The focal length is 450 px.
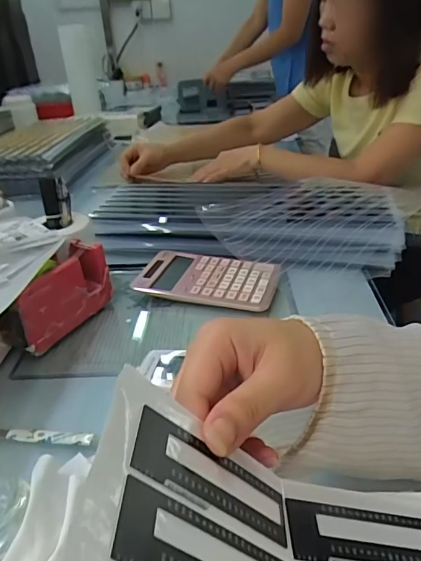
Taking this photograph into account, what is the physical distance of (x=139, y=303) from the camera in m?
0.566

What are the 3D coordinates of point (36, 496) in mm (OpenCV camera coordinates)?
(-114, 141, 294)

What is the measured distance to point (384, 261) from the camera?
1.902ft

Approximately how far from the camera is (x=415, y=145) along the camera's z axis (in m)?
0.826

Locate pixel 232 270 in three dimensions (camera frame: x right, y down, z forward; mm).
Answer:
(29, -13, 588)

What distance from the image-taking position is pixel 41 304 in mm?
464

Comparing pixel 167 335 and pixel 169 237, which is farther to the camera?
pixel 169 237

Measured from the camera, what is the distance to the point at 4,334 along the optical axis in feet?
1.589

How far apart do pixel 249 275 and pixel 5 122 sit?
124.0cm

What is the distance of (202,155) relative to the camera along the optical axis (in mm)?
1041

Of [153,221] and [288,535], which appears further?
[153,221]

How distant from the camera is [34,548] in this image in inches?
10.77

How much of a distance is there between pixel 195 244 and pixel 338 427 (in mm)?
425

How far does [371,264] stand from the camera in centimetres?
58.0

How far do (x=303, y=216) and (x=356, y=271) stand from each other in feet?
0.366

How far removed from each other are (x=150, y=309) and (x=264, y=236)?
188 mm

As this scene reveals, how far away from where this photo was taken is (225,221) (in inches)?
25.12

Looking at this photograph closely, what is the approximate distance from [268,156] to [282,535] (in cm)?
77.9

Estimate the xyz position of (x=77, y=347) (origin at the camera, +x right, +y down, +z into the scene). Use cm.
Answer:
(-14.7, 7.3, 49.7)

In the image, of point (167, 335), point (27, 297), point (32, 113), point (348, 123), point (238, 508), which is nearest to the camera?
point (238, 508)

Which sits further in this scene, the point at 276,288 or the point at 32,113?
the point at 32,113

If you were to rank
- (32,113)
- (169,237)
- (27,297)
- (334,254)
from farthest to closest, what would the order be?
(32,113) → (169,237) → (334,254) → (27,297)

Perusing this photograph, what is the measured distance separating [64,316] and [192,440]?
339mm
